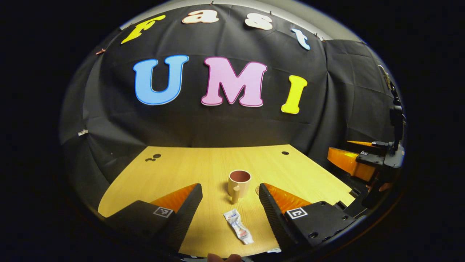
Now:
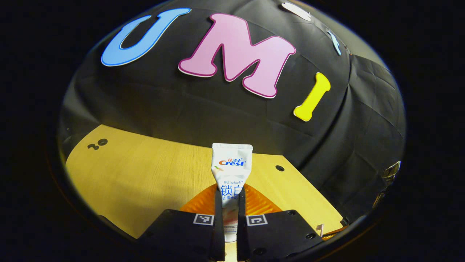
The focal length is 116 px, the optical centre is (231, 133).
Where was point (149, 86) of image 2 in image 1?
[184, 115]
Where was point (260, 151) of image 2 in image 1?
[270, 144]
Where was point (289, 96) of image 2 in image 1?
[273, 100]
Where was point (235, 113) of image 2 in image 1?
[242, 121]
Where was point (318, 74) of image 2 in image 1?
[291, 77]
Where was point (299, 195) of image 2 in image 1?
[299, 166]
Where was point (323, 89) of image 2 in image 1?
[300, 86]
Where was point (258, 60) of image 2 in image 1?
[244, 85]
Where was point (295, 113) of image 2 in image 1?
[283, 110]
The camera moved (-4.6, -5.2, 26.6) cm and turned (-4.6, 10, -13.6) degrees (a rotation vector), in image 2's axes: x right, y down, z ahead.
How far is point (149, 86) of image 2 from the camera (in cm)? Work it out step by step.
Match in image 1: (184, 115)
Lens distortion: too large to triangulate
Estimated depth ≈ 29.9 cm
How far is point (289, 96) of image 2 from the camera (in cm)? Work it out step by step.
Match in image 1: (273, 100)
Lens distortion: too large to triangulate
Estimated depth ≈ 43.3 cm
